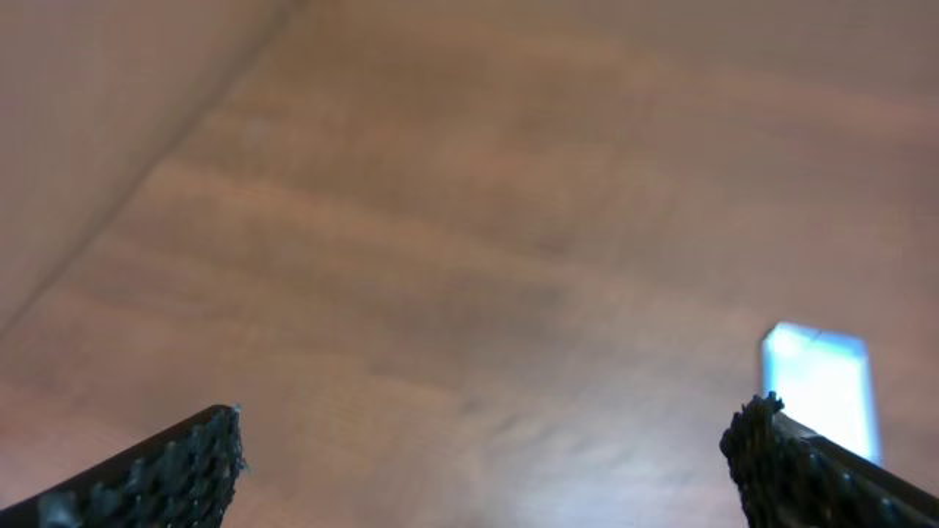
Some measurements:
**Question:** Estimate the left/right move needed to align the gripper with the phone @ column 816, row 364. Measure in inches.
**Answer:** 11.7 in to the right

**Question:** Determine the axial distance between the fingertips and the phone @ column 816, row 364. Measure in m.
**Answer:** Approximately 0.256 m

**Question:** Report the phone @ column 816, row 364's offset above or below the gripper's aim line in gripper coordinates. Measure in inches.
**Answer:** 7.2 in down

